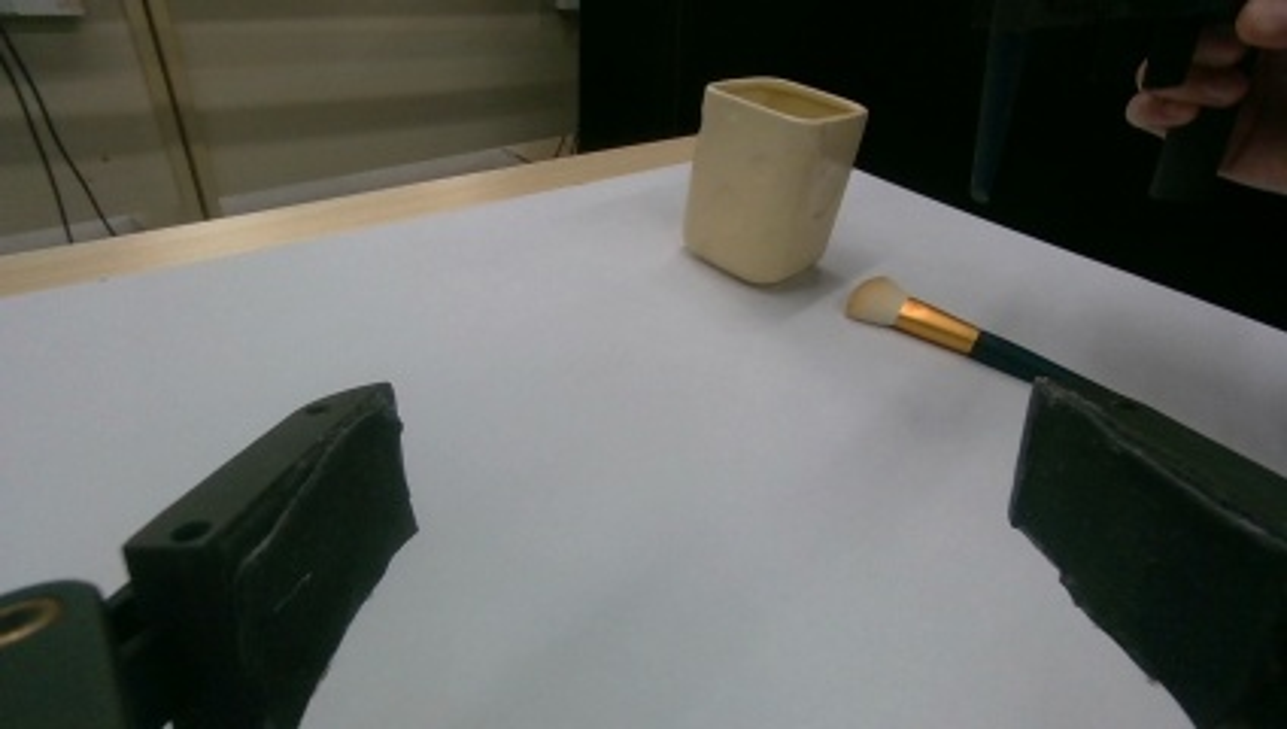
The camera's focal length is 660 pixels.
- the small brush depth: 39.8 centimeters
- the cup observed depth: 36.4 centimeters
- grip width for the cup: 9.5 centimeters
